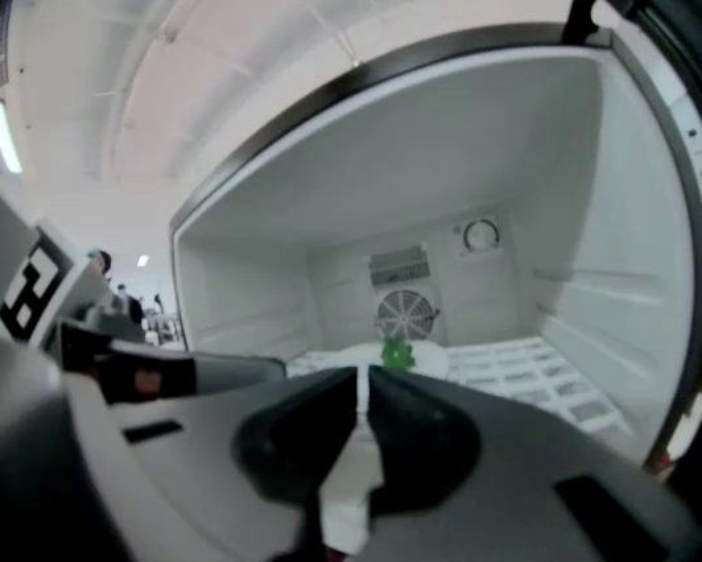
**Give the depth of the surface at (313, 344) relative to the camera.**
34.4 cm.

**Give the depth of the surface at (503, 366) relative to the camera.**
15.9 cm.

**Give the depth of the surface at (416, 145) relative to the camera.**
10.0 cm.

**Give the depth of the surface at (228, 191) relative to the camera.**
12.2 cm.

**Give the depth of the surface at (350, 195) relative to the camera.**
15.8 cm.

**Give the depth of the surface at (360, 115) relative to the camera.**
7.6 cm.

